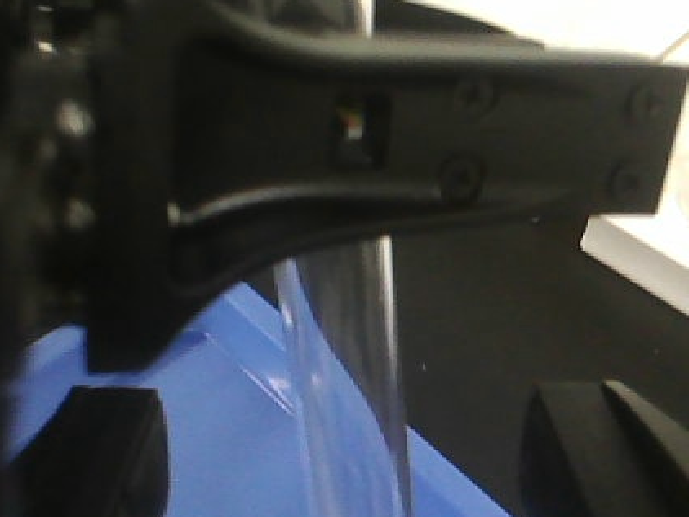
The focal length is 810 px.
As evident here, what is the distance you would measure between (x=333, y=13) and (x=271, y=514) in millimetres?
295

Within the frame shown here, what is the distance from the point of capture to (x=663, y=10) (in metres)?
0.591

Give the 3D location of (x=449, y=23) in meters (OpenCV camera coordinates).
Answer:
(0.020, -0.045, 0.154)

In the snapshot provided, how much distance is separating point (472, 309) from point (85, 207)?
391 mm

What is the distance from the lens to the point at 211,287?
10.2cm

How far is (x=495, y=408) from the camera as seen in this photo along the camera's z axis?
1.389 feet

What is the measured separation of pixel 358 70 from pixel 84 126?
31 mm

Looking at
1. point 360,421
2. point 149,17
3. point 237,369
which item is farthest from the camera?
point 237,369

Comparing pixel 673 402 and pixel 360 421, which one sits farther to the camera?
pixel 673 402

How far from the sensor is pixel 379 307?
0.147 meters

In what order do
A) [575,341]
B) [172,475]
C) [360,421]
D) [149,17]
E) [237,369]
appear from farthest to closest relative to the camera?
[575,341], [237,369], [172,475], [360,421], [149,17]

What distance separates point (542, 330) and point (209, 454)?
197 millimetres

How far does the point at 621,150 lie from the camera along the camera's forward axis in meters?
0.105

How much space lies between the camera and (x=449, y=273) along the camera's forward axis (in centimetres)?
48.5

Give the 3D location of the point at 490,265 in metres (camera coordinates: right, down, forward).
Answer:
(0.089, 0.004, 0.491)

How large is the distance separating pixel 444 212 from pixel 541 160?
0.047 ft

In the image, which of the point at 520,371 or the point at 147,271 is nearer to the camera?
the point at 147,271

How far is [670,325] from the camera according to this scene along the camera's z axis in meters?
0.472

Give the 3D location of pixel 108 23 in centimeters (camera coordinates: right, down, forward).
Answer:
(-2.5, -2.5, 8.4)

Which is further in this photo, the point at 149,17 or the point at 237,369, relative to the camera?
the point at 237,369

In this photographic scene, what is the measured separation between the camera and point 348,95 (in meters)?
0.094

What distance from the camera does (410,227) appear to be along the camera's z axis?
10.2 centimetres

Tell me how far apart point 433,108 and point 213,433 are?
329 millimetres
